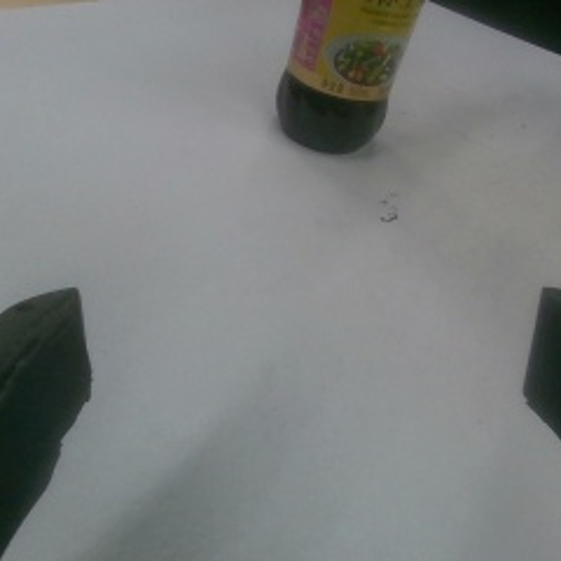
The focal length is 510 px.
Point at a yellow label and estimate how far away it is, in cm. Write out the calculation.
Pixel: (351, 31)
Edge pixels: (293, 50), (403, 50)
Apparent size = 403 - 293 = 110 px
Actual size ≈ 5.7 cm
Depth = focal length · actual size / apparent size = 510 · 5.7 / 110 = 26.4 cm
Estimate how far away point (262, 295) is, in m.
0.21
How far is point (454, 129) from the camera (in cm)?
36.0
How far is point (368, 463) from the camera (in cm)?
16.3
